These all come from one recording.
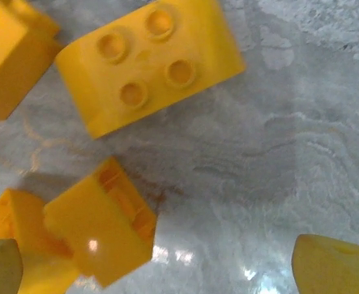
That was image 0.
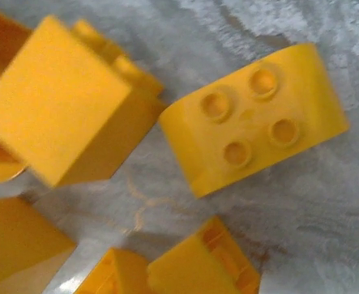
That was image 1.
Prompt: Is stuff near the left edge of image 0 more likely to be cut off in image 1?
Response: no

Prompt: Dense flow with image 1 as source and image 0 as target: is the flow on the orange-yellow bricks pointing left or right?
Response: left

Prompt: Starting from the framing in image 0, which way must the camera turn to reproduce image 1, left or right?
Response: left

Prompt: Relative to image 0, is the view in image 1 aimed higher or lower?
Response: higher

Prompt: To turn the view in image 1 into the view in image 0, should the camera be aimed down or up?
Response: down

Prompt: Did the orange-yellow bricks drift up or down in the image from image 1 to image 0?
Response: up

